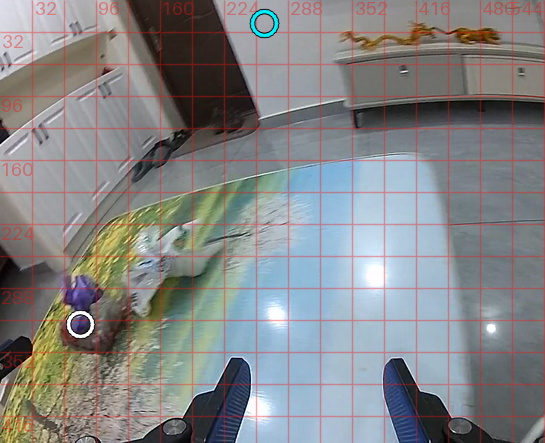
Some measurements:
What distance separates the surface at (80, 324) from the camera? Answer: 0.32 meters
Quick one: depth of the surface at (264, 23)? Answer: 1.65 meters
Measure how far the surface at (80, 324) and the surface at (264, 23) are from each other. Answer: 1.88 meters
